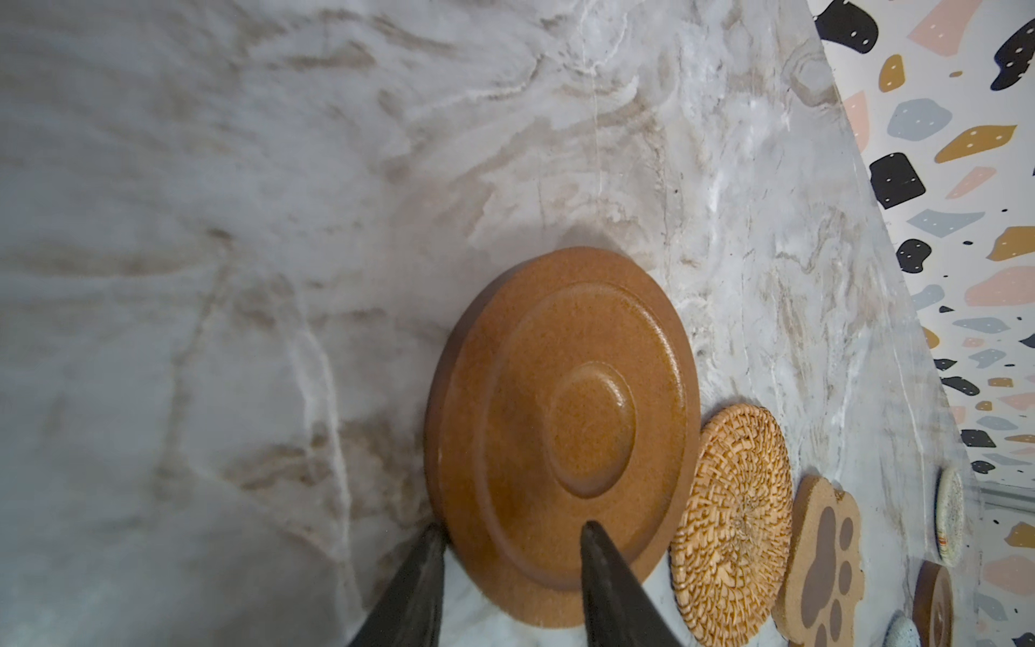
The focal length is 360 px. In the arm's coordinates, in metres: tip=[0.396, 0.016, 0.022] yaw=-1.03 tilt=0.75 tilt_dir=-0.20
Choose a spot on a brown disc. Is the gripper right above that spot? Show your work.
Brown disc: at (562, 423)
Where the gripper would land: (500, 545)
Gap right in the image ≈ 0.022 m
Gap up in the image ≈ 0.029 m
Image right, in the arm's axes = (cos(yaw), sin(yaw)) = (cos(-1.03), sin(-1.03)) = (0.515, -0.857)
Image up, in the arm's axes = (-sin(yaw), cos(yaw)) = (0.857, 0.515)
Move = gap right * image right + gap up * image up = 0.022 * (0.515, -0.857) + 0.029 * (0.857, 0.515) = (0.036, -0.004) m
Goal = tip + move = (0.396, 0.016) + (0.036, -0.004) = (0.432, 0.012) m
Length of the move = sqrt(0.036^2 + (-0.004)^2) = 0.036 m
Lined up (within 0.02 m)? 0.036 >= 0.02, so no
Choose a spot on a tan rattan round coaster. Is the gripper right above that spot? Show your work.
Tan rattan round coaster: at (731, 544)
Where the gripper would land: (500, 545)
Gap right in the image ≈ 0.128 m
Gap up in the image ≈ -0.033 m
Image right, in the arm's axes = (cos(yaw), sin(yaw)) = (cos(-1.03), sin(-1.03)) = (0.515, -0.857)
Image up, in the arm's axes = (-sin(yaw), cos(yaw)) = (0.857, 0.515)
Move = gap right * image right + gap up * image up = 0.128 * (0.515, -0.857) + (-0.033) * (0.857, 0.515) = (0.038, -0.127) m
Goal = tip + move = (0.396, 0.016) + (0.038, -0.127) = (0.434, -0.111) m
Length of the move = sqrt(0.038^2 + (-0.127)^2) = 0.133 m
Lined up (within 0.02 m)? 0.133 >= 0.02, so no
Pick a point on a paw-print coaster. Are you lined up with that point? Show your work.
Paw-print coaster: at (825, 585)
Where the gripper would land: (500, 545)
Gap right in the image ≈ 0.239 m
Gap up in the image ≈ -0.083 m
Image right, in the arm's axes = (cos(yaw), sin(yaw)) = (cos(-1.03), sin(-1.03)) = (0.515, -0.857)
Image up, in the arm's axes = (-sin(yaw), cos(yaw)) = (0.857, 0.515)
Move = gap right * image right + gap up * image up = 0.239 * (0.515, -0.857) + (-0.083) * (0.857, 0.515) = (0.052, -0.248) m
Goal = tip + move = (0.396, 0.016) + (0.052, -0.248) = (0.448, -0.232) m
Length of the move = sqrt(0.052^2 + (-0.248)^2) = 0.253 m
Lined up (within 0.02 m)? 0.253 >= 0.02, so no
